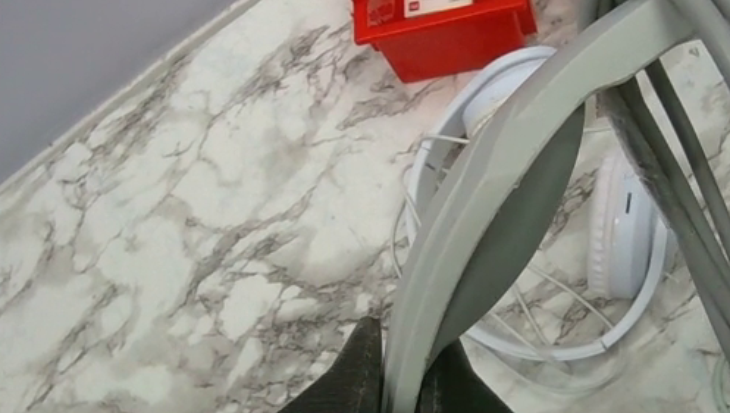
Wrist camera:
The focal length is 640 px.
### Could you estimate how far point (561, 400) is from the camera, in millimetres?
approx. 393 mm

### More than 210 mm between the camera and point (530, 396)?
yes

### Is point (548, 341) at a shallower depth than point (185, 338)?
yes

### So how far is point (544, 165) from point (561, 400), in millimetres?
approx. 337 mm

